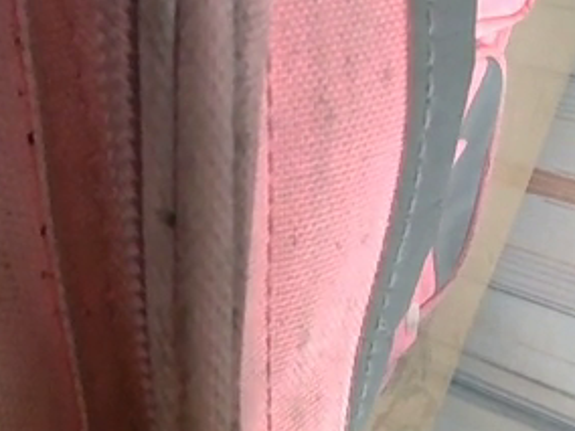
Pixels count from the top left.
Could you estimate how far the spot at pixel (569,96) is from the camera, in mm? About 853 millimeters.
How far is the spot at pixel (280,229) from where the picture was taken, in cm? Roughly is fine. The camera is 9 centimeters from the spot at pixel (280,229).
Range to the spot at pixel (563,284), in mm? Its depth is about 814 millimeters.
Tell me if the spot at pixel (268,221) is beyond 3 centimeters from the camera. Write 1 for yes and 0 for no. 1
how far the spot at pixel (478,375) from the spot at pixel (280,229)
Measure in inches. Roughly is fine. About 31 inches, straight-line.
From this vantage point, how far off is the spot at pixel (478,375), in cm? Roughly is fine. About 83 centimeters from the camera.
